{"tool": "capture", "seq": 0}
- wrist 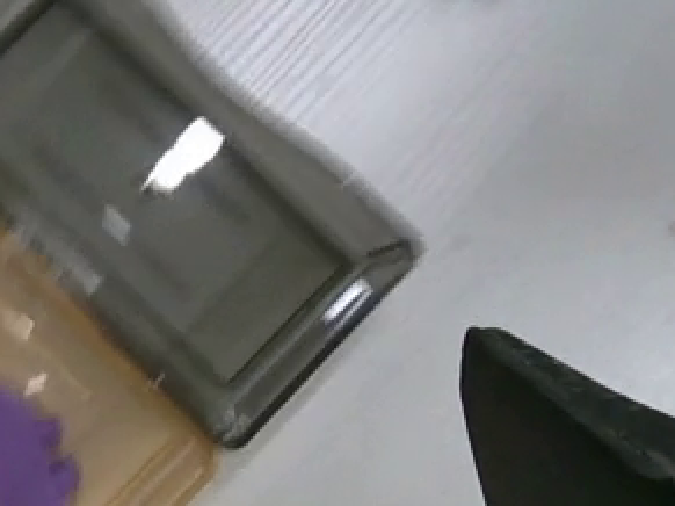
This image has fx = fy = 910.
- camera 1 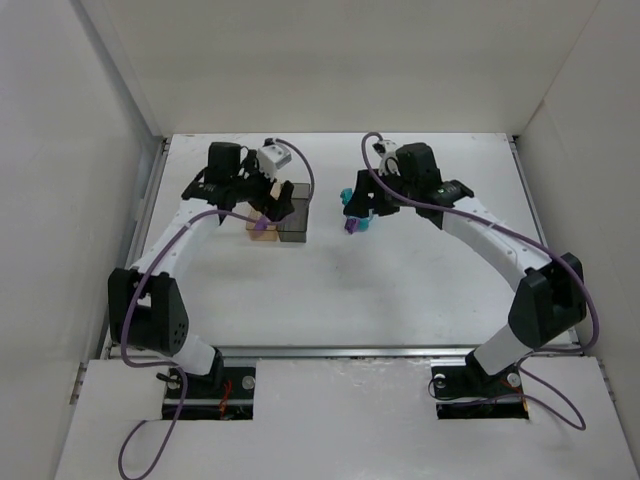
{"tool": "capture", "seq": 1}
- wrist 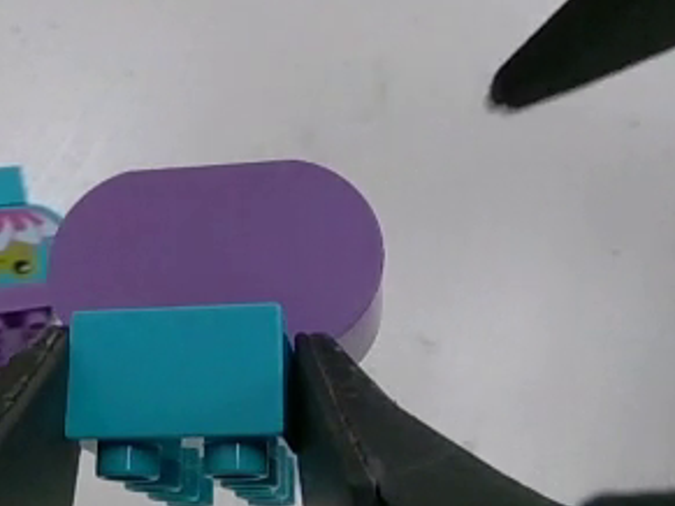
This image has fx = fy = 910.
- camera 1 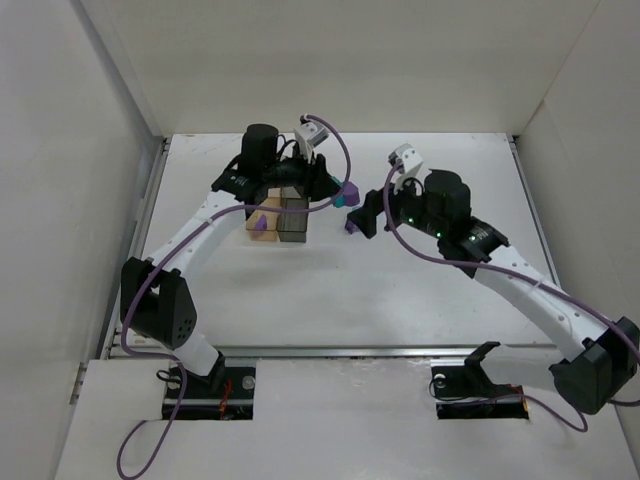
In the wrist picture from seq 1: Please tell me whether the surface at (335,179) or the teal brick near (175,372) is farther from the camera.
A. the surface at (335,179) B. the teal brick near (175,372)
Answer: A.
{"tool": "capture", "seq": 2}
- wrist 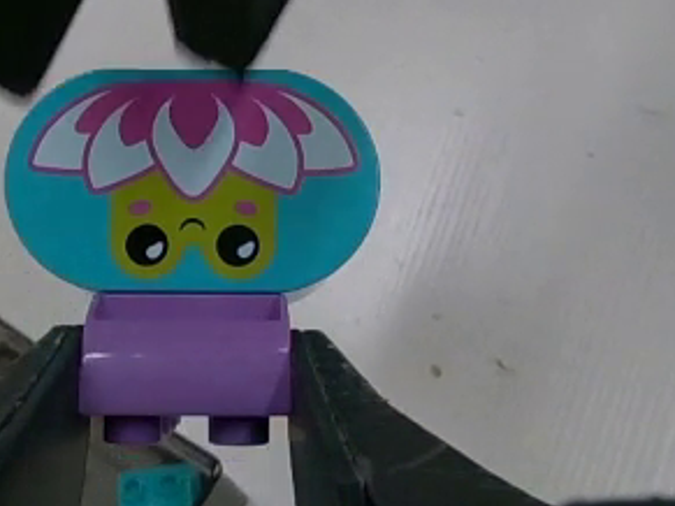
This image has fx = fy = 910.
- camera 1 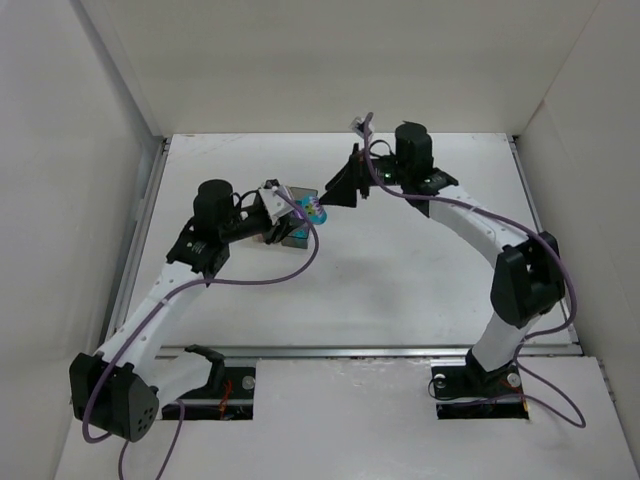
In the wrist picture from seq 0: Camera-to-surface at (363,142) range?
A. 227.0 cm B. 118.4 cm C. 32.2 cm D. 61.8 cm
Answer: C.
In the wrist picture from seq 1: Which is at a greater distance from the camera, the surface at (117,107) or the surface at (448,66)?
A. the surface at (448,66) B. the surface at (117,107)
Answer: A.
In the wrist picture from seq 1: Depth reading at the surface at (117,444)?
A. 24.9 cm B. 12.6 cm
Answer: B.
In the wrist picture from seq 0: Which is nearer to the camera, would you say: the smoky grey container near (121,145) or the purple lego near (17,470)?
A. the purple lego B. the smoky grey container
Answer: A.
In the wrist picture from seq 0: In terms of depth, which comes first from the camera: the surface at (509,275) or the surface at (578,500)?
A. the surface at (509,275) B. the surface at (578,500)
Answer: B.
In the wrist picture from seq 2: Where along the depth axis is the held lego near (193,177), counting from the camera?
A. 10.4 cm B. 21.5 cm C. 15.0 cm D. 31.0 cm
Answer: C.
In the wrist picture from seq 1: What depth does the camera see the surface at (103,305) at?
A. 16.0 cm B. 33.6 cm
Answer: A.
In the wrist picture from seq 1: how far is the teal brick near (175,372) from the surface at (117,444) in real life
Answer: 1.3 cm
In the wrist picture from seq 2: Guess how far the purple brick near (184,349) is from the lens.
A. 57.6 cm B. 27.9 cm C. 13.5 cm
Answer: C.
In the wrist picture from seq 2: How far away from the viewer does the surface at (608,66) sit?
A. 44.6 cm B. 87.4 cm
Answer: A.
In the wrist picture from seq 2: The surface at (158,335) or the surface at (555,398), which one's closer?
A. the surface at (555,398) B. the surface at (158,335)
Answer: B.
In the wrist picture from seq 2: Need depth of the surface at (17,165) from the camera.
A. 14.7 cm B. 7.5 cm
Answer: A.
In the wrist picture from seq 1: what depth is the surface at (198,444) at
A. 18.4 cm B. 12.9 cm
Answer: B.
